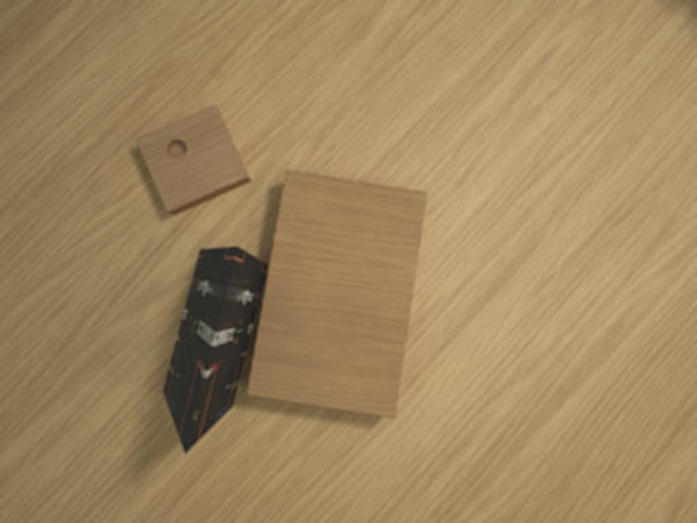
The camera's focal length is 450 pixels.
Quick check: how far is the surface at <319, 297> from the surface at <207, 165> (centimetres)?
roughly 16 cm
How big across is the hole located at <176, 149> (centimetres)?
roughly 2 cm
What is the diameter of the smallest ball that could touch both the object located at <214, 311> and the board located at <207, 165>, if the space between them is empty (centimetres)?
roughly 4 cm
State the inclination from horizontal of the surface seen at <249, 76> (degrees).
roughly 0°
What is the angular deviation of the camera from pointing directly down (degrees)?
roughly 6°
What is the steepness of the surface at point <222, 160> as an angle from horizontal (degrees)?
roughly 0°
